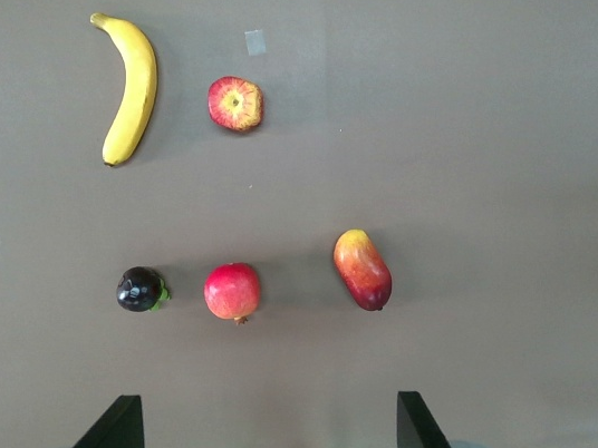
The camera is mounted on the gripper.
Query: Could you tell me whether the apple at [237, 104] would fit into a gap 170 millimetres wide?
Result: Yes.
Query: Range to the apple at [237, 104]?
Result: About 53.1 centimetres.
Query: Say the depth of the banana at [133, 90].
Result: About 55.0 centimetres.
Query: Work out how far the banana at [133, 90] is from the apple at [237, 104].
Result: About 13.9 centimetres.
